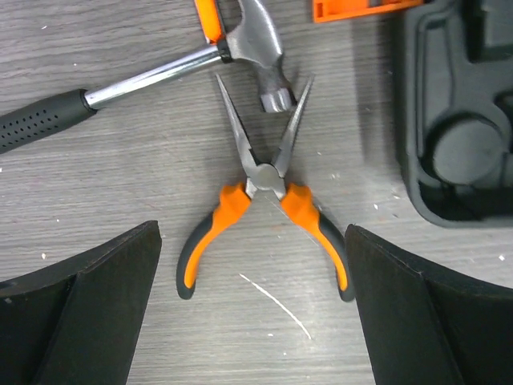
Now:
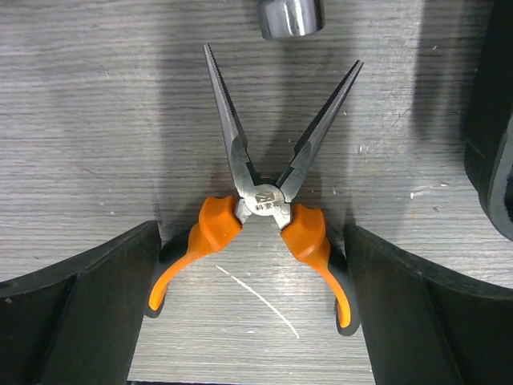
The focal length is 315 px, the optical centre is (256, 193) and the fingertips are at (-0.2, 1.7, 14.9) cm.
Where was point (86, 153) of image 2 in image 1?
[149, 193]
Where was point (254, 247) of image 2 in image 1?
[267, 256]
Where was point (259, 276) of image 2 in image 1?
[273, 281]
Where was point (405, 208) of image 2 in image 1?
[373, 216]
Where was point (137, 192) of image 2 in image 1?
[182, 218]
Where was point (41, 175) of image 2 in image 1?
[117, 210]
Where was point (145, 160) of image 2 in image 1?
[188, 195]
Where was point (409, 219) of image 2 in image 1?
[378, 224]
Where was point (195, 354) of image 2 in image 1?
[225, 361]
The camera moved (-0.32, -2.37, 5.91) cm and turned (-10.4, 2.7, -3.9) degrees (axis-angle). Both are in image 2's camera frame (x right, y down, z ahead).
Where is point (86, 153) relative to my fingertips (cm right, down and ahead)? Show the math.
Same point in image 1: (149, 193)
Lens distortion: small
Without the rotation = (149, 193) rotated by (10.4, -2.7, 3.9) degrees = (132, 127)
Disparity in x = 132 - 86 = 46 px
Pixels from centre = 132 - 256 = -124 px
Depth = (focal length * move right - pixels from centre * move ahead) / disparity = (315 * (-0.32) - (-124) * 5.91) / 46 = (-100.8 - (-732.84)) / 46 = 632.04 / 46 = 13.7 cm
Right of the camera = (x - centre x) * depth / focal length = (86 - 256) * 13.7 / 315 = -7.4 cm
Down from the camera = (y - centre y) * depth / focal length = (153 - 193) * 13.7 / 315 = -1.7 cm
From the fingertips = (right, down, depth) - fingertips = (-7.4, -1.7, 13.7) - (-0.2, 1.7, 14.9) = (-7.2, -3.4, -1.2) cm
Is that point where the fingertips would close? no
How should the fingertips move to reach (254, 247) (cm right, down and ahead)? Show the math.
Same point in image 1: (267, 256)
Lens distortion: small
Without the rotation = (267, 256) rotated by (10.4, -2.7, 3.9) degrees = (250, 198)
Disparity in y = 198 - 247 = -49 px
Pixels from centre = 198 - 193 = 5 px
Depth = (focal length * move down - pixels from centre * move ahead) / disparity = (315 * (-2.37) - 5 * 5.91) / (-49) = (-746.55 - 29.55) / (-49) = -776.1 / (-49) = 15.8 cm
Right of the camera = (x - centre x) * depth / focal length = (254 - 256) * 15.8 / 315 = -0.1 cm
Down from the camera = (y - centre y) * depth / focal length = (247 - 193) * 15.8 / 315 = 2.7 cm
From the fingertips = (right, down, depth) - fingertips = (-0.1, 2.7, 15.8) - (-0.2, 1.7, 14.9) = (0.1, 1.0, 0.9) cm
Is that point where the fingertips would close? maybe
